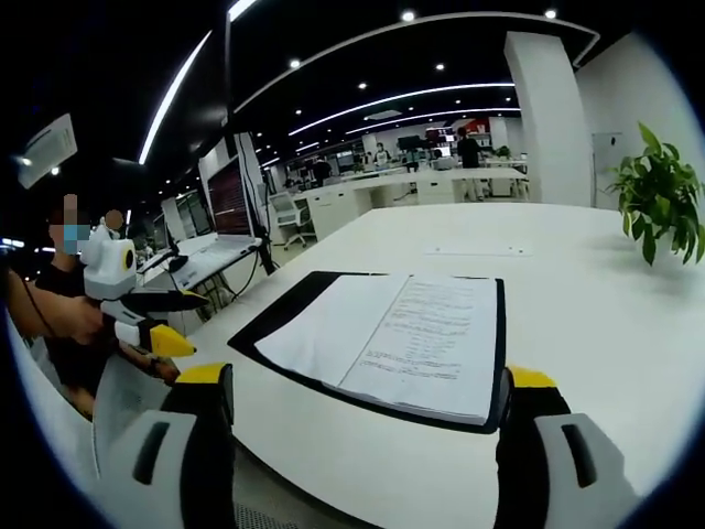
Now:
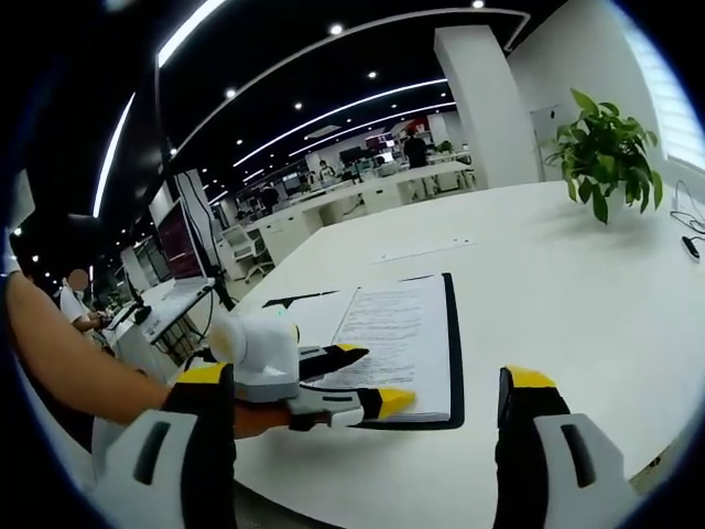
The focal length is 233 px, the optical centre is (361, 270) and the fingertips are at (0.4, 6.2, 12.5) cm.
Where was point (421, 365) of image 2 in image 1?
[467, 365]
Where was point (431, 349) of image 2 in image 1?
[478, 351]
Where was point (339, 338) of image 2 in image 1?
[387, 323]
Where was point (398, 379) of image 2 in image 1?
[442, 375]
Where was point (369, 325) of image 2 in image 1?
[419, 315]
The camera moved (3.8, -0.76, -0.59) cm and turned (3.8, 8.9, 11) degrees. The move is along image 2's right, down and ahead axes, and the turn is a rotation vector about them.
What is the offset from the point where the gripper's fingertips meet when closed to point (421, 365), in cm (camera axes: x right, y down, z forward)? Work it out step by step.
Match in image 1: (467, 365)
Lens distortion: too large to triangulate
Depth by eye ~ 26.8 cm
Right of the camera ~ 7.5 cm
Down from the camera ~ 11.9 cm
From the fingertips = (right, down, depth) - fingertips = (7.5, 11.9, 26.8) - (0.4, 6.2, 12.5) = (7.1, 5.7, 14.3) cm
Would closing now pinch that exact spot? no
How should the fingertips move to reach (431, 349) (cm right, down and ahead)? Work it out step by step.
Match in image 1: (478, 351)
Lens distortion: too large to triangulate
Depth by eye ~ 28.6 cm
Right of the camera ~ 9.3 cm
Down from the camera ~ 10.5 cm
From the fingertips = (right, down, depth) - fingertips = (9.3, 10.5, 28.6) - (0.4, 6.2, 12.5) = (8.9, 4.3, 16.1) cm
Would closing now pinch that exact spot? no
